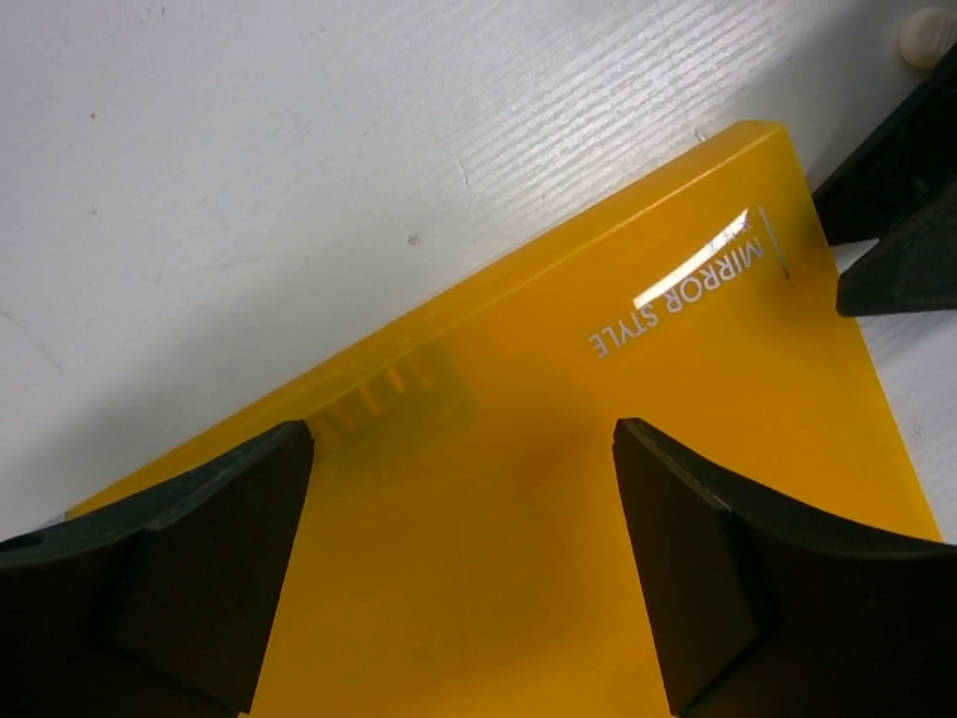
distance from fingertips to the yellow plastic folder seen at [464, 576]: 5.1 centimetres.
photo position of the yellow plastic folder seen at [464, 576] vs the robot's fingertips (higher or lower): Lower.
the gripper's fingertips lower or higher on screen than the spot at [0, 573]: Higher.
